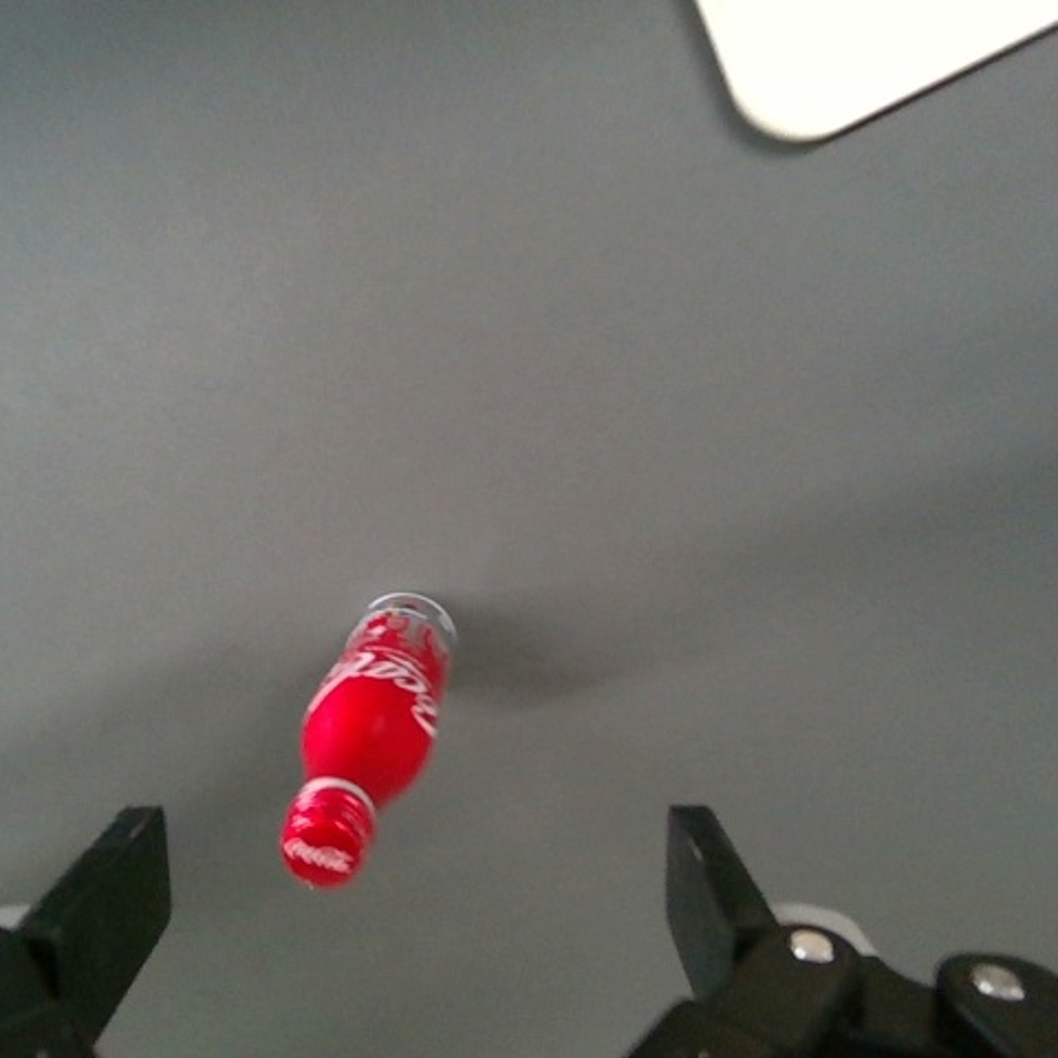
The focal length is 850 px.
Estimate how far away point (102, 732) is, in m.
0.45
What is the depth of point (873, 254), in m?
0.38
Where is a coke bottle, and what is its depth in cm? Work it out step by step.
Position in the image: (371, 717)
Endpoints: (307, 711), (419, 767)
Span in pixels = sqrt((419 - 307)^2 + (767 - 711)^2) = 125 px
Real span: about 4.8 cm
Distance from the camera = focal length * real span / span in pixels = 850 * 4.8 / 125 = 32.6 cm
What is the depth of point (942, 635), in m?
0.42
